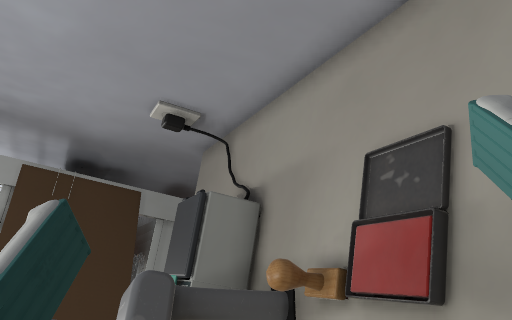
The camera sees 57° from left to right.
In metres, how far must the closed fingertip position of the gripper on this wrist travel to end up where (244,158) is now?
0.684

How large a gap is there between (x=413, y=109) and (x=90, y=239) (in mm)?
1023

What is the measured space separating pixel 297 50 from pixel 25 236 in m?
0.534

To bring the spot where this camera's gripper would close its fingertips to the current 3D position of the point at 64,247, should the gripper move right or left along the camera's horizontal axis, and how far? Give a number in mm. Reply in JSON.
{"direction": "left", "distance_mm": 70}

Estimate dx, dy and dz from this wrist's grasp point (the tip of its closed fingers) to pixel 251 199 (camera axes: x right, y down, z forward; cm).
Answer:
(-1.1, 5.7, 59.9)

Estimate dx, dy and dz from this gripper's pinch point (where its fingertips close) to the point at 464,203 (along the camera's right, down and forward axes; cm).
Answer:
(15.5, 2.6, 19.0)

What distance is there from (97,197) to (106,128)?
0.265 meters

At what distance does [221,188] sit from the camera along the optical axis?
3.067 ft

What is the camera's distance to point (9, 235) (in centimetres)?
117.6

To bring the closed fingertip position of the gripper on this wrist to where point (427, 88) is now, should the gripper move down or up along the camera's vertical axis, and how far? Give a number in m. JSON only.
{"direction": "up", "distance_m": 0.073}

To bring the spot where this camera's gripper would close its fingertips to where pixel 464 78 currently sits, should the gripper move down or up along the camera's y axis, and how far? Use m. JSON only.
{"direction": "up", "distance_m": 0.075}

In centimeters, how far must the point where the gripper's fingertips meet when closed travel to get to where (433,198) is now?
26.0

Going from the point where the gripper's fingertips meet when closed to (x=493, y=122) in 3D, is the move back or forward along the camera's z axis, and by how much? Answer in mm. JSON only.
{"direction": "back", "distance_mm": 29}

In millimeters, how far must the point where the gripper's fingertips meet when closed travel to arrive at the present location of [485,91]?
273

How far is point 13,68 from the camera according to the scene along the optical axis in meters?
0.850

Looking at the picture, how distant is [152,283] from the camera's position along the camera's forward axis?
48.8cm

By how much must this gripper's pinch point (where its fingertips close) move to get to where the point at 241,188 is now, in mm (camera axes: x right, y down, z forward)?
(-29, 42, 656)

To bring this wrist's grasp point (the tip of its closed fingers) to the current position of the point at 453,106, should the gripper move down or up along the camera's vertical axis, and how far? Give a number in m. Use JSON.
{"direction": "up", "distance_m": 0.052}

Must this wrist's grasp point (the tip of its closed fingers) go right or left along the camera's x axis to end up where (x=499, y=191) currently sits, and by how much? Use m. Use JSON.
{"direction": "right", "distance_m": 0.168}

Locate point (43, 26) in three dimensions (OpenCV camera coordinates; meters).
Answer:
(-0.307, -0.193, 0.688)
